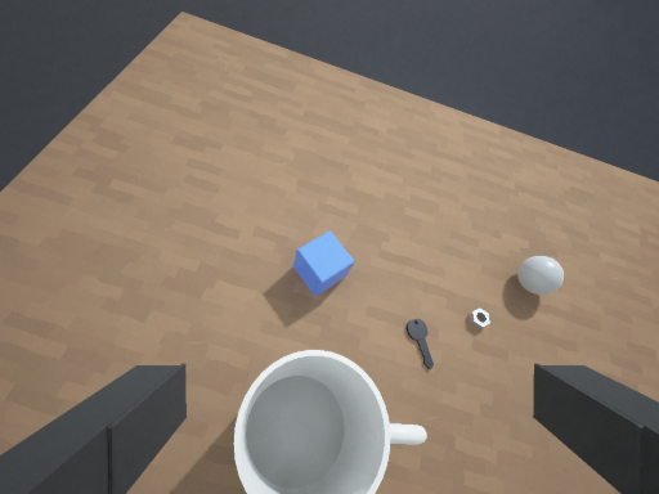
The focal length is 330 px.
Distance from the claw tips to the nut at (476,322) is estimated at 24.9 cm.
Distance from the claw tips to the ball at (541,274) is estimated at 29.5 cm.
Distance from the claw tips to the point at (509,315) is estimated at 28.8 cm.
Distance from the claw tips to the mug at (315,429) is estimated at 17.6 cm.
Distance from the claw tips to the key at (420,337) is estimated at 21.4 cm.
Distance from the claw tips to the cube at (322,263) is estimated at 18.0 cm.
